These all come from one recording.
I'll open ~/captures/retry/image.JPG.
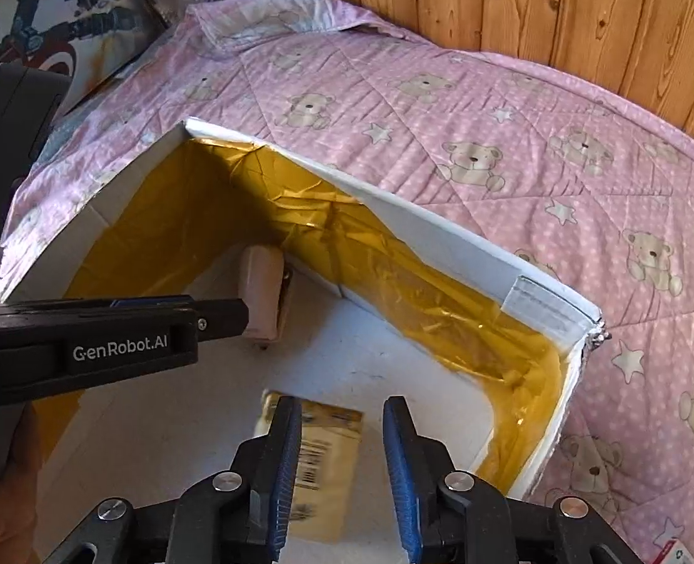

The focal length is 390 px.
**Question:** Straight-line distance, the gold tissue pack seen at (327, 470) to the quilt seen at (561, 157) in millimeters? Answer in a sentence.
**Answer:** The 3D distance between the gold tissue pack seen at (327, 470) and the quilt seen at (561, 157) comes to 328 millimeters.

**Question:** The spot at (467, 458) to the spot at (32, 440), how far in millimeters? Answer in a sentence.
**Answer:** The actual distance between the spot at (467, 458) and the spot at (32, 440) is close to 212 millimeters.

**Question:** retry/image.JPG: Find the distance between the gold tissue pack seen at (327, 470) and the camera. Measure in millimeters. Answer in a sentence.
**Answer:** The gold tissue pack seen at (327, 470) appears at a camera distance of 180 millimeters.

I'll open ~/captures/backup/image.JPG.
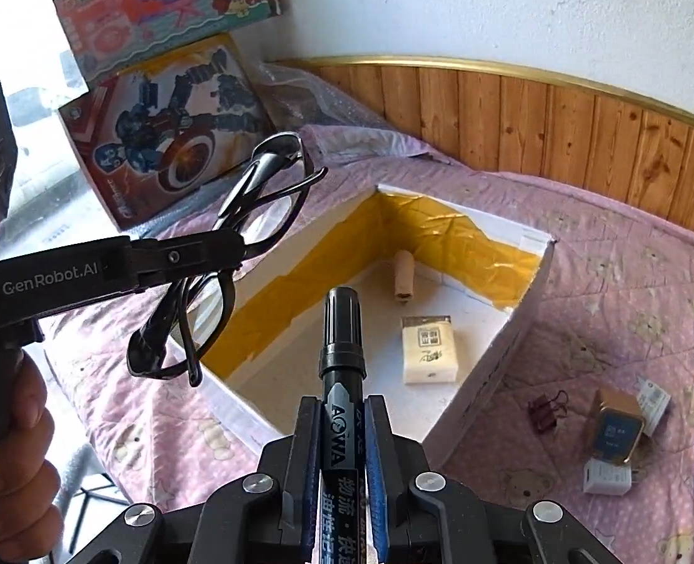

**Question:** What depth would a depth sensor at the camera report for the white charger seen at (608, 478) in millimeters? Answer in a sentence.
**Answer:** In this image, the depth of the white charger seen at (608, 478) is roughly 240 millimeters.

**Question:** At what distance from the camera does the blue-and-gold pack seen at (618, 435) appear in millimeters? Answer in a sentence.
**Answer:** The camera sees the blue-and-gold pack seen at (618, 435) at a depth of 247 millimeters.

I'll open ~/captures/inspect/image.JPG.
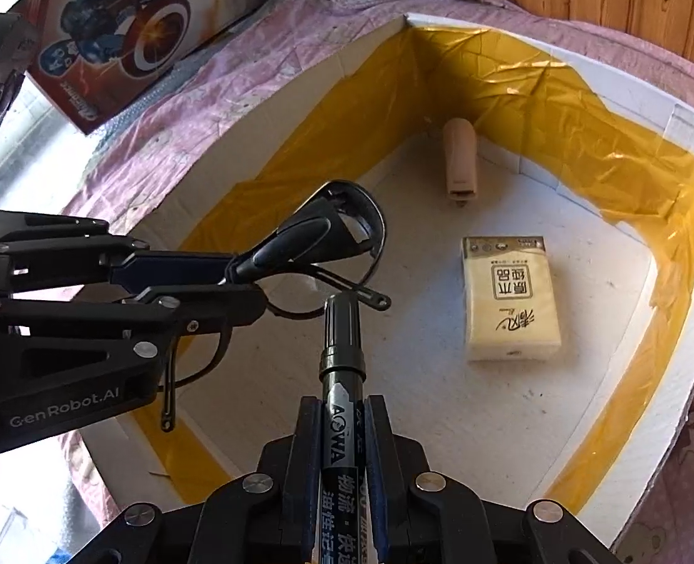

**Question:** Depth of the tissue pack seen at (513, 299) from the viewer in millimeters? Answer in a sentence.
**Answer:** From the viewpoint of this photo, the tissue pack seen at (513, 299) is 203 millimeters away.

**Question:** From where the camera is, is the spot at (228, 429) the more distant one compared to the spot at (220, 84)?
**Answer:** Nope

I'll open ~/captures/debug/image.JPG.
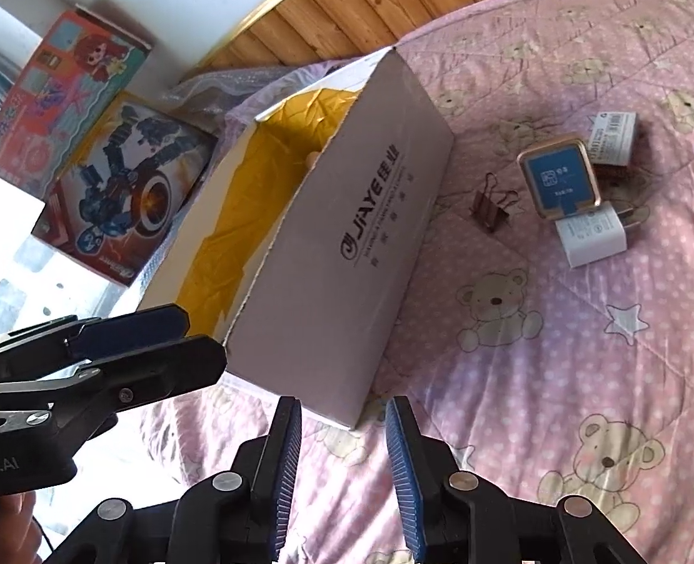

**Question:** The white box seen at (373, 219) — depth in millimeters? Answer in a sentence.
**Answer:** The estimated depth of the white box seen at (373, 219) from the camera is 273 millimeters.

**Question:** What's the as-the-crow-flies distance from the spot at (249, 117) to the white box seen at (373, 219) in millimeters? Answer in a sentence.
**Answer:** As the crow flies, the spot at (249, 117) to the white box seen at (373, 219) is 663 millimeters.

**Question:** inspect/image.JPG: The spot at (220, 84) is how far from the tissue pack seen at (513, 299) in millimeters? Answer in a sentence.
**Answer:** The vector from the tissue pack seen at (513, 299) to the spot at (220, 84) has a length of 470 millimeters.

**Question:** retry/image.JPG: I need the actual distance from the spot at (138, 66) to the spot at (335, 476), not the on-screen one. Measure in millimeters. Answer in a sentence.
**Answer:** The segment joining the spot at (138, 66) and the spot at (335, 476) has a length of 629 millimeters.

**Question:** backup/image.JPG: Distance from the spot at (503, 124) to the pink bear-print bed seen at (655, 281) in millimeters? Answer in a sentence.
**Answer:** distance from the pink bear-print bed seen at (655, 281) to the spot at (503, 124) is roughly 412 millimeters

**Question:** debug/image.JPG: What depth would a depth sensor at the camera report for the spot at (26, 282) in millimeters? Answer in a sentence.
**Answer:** The spot at (26, 282) appears at a camera distance of 3277 millimeters.

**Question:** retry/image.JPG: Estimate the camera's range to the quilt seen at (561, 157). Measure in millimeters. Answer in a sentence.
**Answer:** From the look of it, the quilt seen at (561, 157) is 309 millimeters from the camera.

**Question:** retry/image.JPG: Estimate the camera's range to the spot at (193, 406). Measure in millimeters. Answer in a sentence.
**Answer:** Measured from the camera, the spot at (193, 406) is 228 millimeters away.

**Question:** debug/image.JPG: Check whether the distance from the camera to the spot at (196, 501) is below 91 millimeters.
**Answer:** Yep

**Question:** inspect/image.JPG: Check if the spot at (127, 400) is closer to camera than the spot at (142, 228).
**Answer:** Yep

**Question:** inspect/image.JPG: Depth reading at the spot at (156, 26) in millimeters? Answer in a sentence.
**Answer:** From where the picture was taken, the spot at (156, 26) is about 502 millimeters away.

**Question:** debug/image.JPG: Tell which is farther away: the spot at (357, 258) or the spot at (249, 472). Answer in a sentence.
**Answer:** For the spot at (357, 258) versus the spot at (249, 472), the deeper object is the spot at (357, 258).

